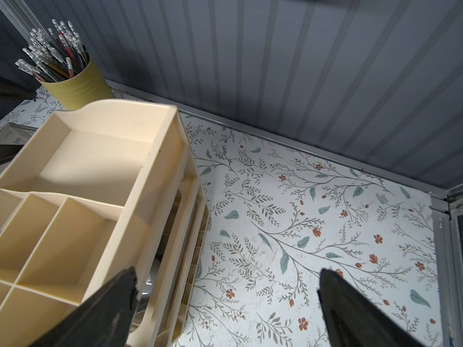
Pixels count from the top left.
Compared with the jaws, is the beige organizer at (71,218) on the left or the right?
Answer: Left
Along the approach direction, how far is the beige organizer past the fingertips?
Answer: About 7.5 cm
